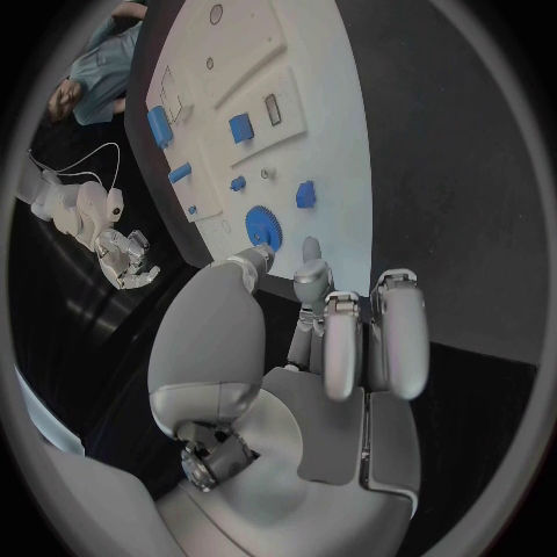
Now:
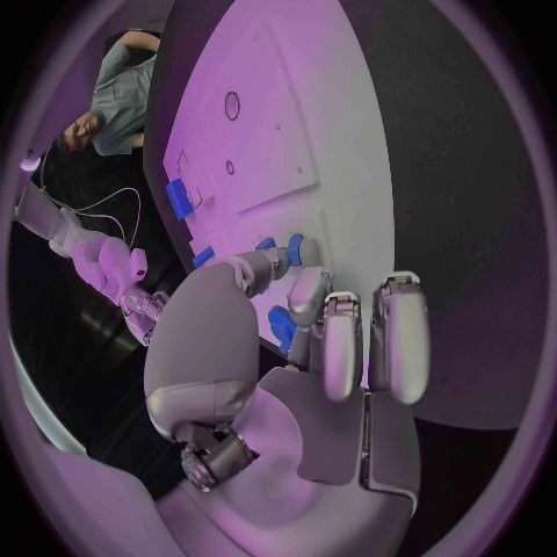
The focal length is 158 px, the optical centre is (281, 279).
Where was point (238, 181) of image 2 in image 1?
[216, 73]
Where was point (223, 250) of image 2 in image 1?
[200, 163]
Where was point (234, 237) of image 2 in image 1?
[211, 139]
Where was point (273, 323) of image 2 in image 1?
[249, 228]
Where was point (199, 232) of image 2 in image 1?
[177, 158]
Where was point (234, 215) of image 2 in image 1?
[212, 113]
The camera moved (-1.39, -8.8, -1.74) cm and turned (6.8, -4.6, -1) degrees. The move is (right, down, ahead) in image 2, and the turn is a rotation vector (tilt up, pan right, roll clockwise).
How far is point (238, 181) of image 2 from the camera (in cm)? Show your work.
In image 1: (216, 73)
Lens distortion: too large to triangulate
Estimated depth ~ 15.2 cm
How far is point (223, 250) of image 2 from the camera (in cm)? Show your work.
In image 1: (200, 163)
Lens distortion: too large to triangulate
Estimated depth ~ 25.4 cm
